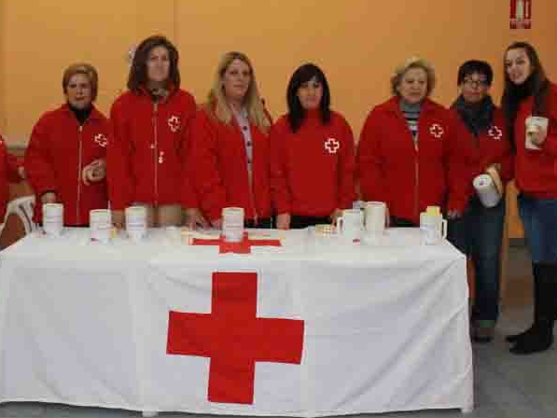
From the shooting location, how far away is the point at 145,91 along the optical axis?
304cm

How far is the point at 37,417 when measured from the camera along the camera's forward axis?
8.49 ft

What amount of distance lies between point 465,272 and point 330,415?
0.65 metres

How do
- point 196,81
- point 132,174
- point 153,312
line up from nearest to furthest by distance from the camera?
point 153,312
point 132,174
point 196,81

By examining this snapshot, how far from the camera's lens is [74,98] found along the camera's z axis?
319 cm

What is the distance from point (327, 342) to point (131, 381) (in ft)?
2.18

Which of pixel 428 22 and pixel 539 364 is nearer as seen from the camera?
pixel 539 364

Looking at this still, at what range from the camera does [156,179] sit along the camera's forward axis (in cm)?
307

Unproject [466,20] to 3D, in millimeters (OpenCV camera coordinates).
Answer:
(1288, -1298, 5456)

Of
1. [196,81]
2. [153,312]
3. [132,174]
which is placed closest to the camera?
[153,312]

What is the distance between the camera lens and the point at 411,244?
9.17 feet

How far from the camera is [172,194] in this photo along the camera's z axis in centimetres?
311

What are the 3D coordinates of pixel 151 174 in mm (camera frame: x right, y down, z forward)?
(-505, -139, 3070)

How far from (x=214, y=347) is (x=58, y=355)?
1.74ft

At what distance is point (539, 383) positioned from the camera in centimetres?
309

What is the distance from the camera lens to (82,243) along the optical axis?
106 inches

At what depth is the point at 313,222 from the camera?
3222mm

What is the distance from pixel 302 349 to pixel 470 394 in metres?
0.61

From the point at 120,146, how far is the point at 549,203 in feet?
5.78

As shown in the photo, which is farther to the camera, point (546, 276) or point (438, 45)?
point (438, 45)

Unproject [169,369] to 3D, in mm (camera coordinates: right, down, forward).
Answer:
(-362, 533, 2580)

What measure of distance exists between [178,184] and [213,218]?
23cm
